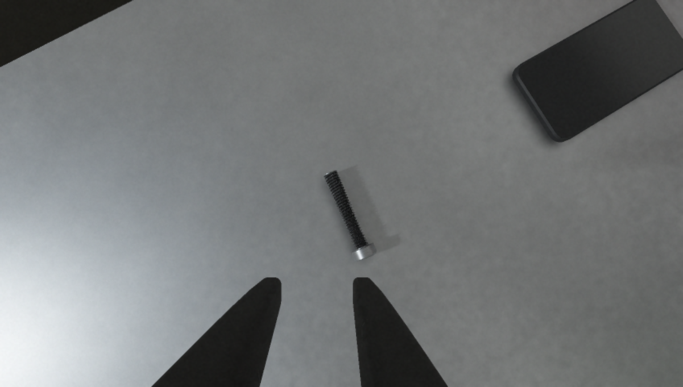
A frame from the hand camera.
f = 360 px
[request] The phone at (600,68) — depth? Use a full sentence.
[reply] The phone at (600,68) has a depth from the camera of 31.3 centimetres.
[request] Measure the phone at (600,68) to the bolt at (349,218), straight line. Use a full sentence.
[reply] In the real scene, the phone at (600,68) and the bolt at (349,218) are separated by 25.9 centimetres, point to point.
[request] Give me the depth of the bolt at (349,218). Use a full sentence.
[reply] The bolt at (349,218) appears at a camera distance of 27.2 centimetres.
[request] What's the 3D distance the surface at (511,364) to the surface at (442,269)? Use a full sentence.
[reply] The real-world distance between the surface at (511,364) and the surface at (442,269) is approximately 9.1 centimetres.
[request] What distance is there between the surface at (155,83) and the surface at (167,189)? Use a full sentence.
[reply] The Euclidean distance from the surface at (155,83) to the surface at (167,189) measures 8.8 centimetres.
[request] Find the distance between the surface at (456,380) and the camera. Use a full sentence.
[reply] The camera is separated from the surface at (456,380) by 27.7 centimetres.
